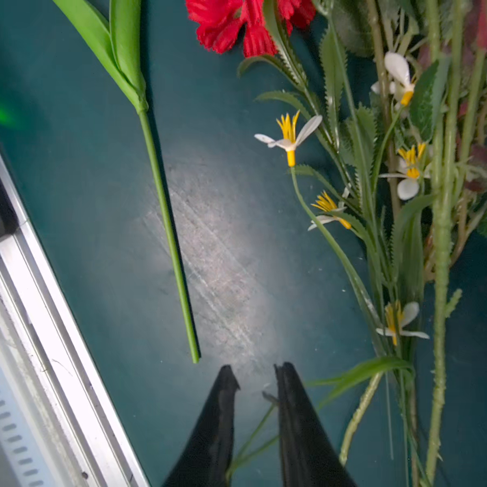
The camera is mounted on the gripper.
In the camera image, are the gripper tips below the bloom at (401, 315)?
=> yes
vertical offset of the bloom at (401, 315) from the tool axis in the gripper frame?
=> down by 24 mm
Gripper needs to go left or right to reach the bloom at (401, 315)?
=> right
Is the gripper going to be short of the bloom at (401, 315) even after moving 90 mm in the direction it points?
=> no
